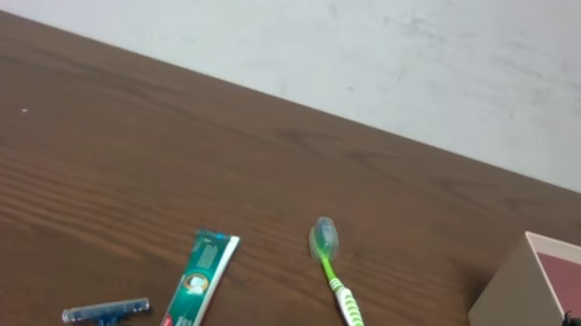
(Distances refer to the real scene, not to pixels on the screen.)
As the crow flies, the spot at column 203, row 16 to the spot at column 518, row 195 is 47.1 cm.
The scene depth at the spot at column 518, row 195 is 55.1 cm.
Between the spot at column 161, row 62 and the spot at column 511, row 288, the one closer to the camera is the spot at column 511, row 288.
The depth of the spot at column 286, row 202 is 41.9 cm.
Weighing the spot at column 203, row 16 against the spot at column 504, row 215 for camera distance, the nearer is the spot at column 504, row 215.
